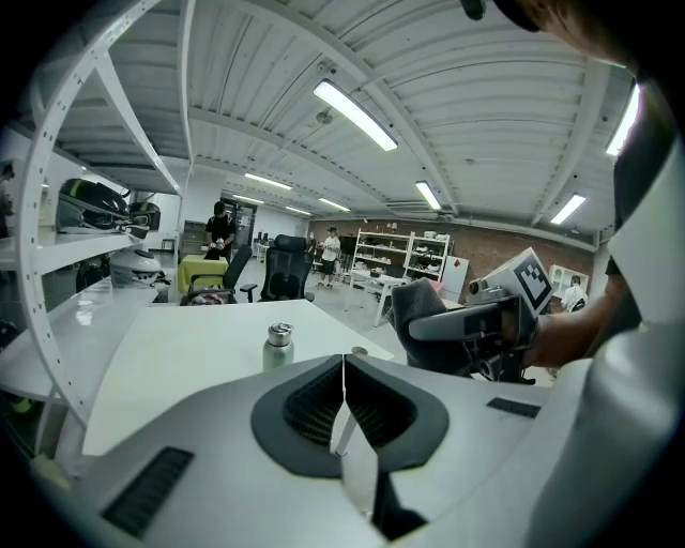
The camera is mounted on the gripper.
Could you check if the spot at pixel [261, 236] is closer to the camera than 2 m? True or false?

false

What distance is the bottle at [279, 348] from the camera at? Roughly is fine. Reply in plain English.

Approximately 0.3 m.

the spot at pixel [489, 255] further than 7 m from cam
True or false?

false

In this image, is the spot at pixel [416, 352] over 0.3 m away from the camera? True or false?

false

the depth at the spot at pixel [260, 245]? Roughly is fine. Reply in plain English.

It's 5.3 m away.

